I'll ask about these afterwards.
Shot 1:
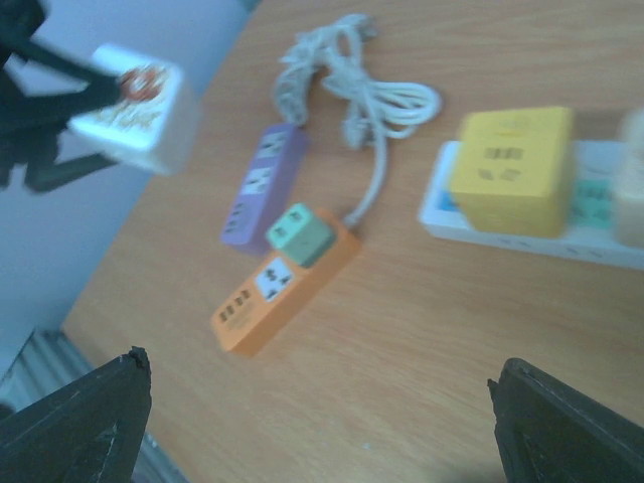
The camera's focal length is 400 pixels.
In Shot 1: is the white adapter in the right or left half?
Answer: right
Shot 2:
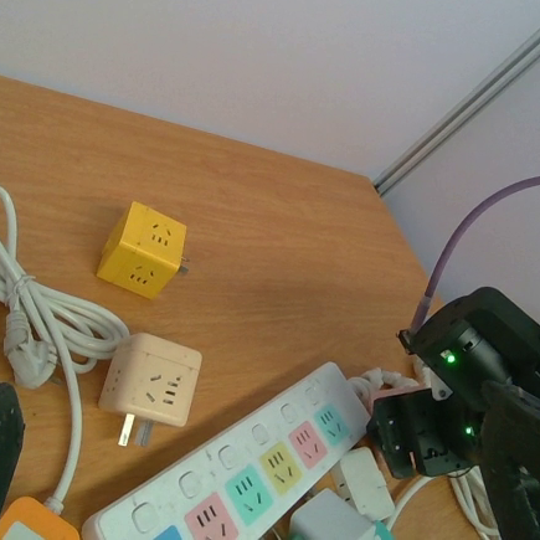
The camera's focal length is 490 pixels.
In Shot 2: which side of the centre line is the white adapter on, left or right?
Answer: left
